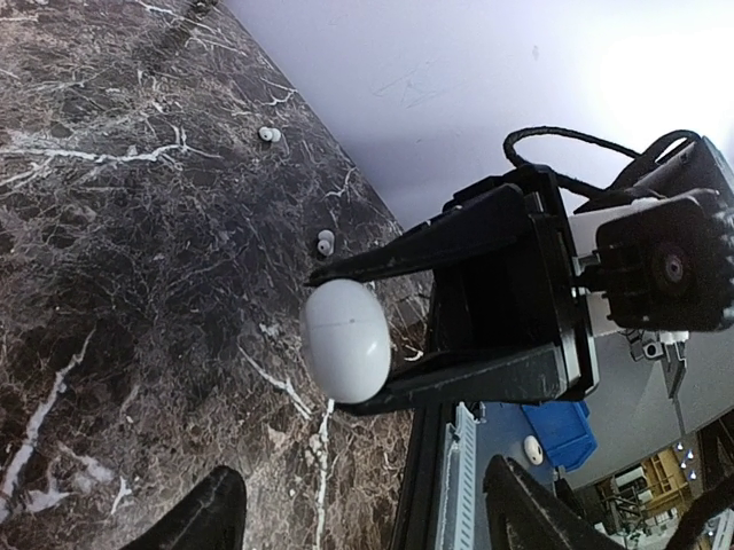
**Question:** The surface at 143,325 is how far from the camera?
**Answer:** around 7.5 inches

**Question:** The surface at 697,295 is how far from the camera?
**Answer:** around 2.9 inches

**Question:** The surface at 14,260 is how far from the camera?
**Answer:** around 5.4 inches

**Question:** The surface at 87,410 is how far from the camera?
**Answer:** around 5.5 inches

